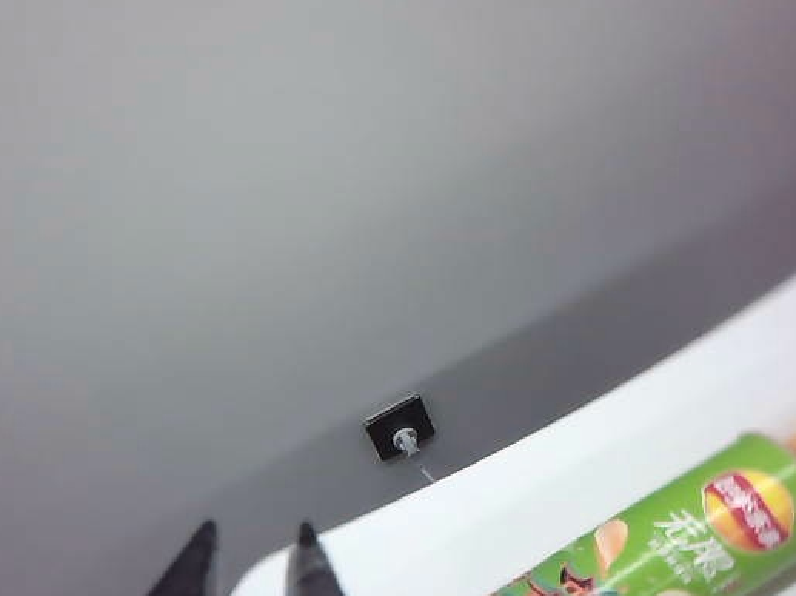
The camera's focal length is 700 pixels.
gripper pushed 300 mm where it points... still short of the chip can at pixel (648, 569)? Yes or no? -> No.
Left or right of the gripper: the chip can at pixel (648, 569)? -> right
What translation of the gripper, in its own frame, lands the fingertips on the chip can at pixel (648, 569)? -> 174 mm right; 229 mm down; 177 mm forward.
